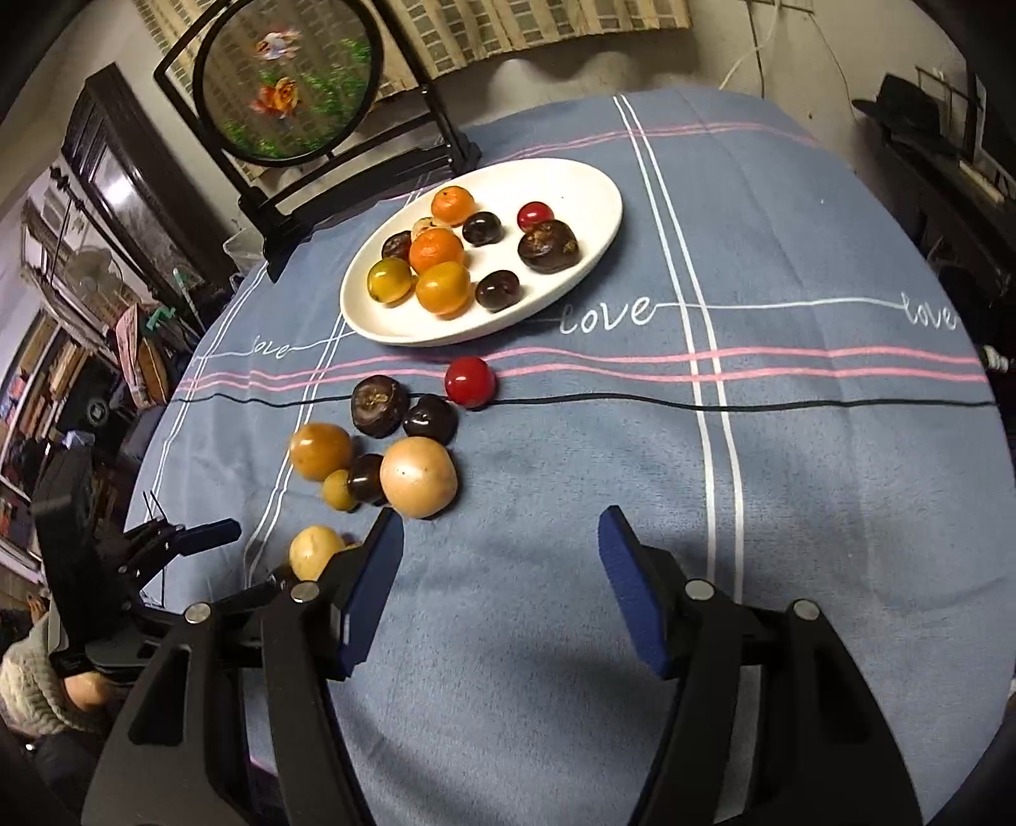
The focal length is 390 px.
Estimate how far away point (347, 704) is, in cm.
16.2
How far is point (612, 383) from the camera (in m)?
0.207
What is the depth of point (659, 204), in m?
0.270
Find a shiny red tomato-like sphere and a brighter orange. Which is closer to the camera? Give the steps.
Shiny red tomato-like sphere: pixel (470, 382), depth ≈ 23.0 cm
Brighter orange: pixel (439, 244), depth ≈ 28.9 cm
Comparison: 23.0 < 28.9
Closer: shiny red tomato-like sphere
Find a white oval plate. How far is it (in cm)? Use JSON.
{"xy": [580, 196], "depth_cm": 30.7}
